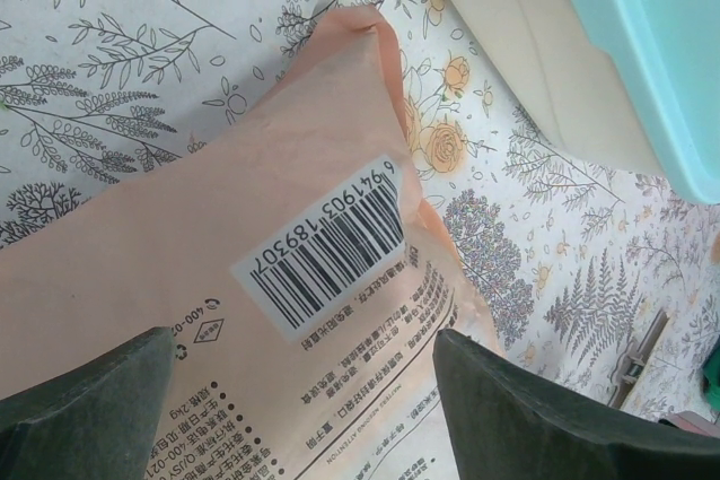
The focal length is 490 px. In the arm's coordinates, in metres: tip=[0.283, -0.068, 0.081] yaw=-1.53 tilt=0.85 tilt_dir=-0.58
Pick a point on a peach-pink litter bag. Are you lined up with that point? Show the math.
Peach-pink litter bag: at (274, 249)
Where the gripper would land if lowered vertically: (283, 326)
Offset right in the picture: about 0.005 m
Offset up in the picture: about 0.023 m
Picture right, in the arm's axes = (cos(yaw), sin(yaw)) = (cos(-1.53), sin(-1.53)) = (0.041, -0.999)
Picture up, in the arm's axes = (-sin(yaw), cos(yaw)) = (0.999, 0.041)
Move = offset right * picture right + offset up * picture up = 0.005 * (0.041, -0.999) + 0.023 * (0.999, 0.041) = (0.023, -0.004) m
New position = tip + move = (0.283, -0.068) + (0.023, -0.004) = (0.306, -0.072) m
Distance to move = sqrt(0.023^2 + (-0.004)^2) = 0.023 m
Lined up (within 0.02 m)? 0.023 >= 0.02, so no
